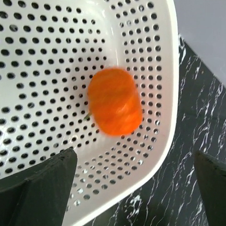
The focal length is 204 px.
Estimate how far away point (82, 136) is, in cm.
27.1
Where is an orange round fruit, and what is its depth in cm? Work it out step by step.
Pixel: (114, 101)
Edge pixels: (109, 67), (119, 135)
Span in the image = sqrt((119 - 109)**2 + (135 - 67)**2) = 69 px
Actual span ~ 7.6 cm
Distance from the camera = focal length * actual span / span in the image = 204 * 7.6 / 69 = 22.5 cm
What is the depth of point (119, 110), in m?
0.213
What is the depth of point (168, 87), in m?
0.251
